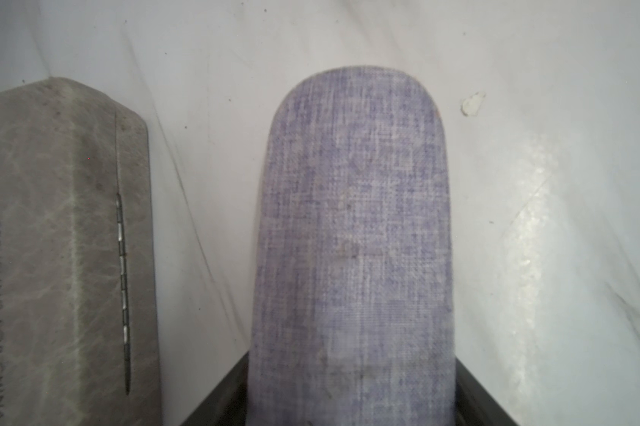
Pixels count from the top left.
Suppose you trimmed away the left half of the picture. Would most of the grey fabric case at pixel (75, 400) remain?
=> no
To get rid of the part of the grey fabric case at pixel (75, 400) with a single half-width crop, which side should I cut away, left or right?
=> left
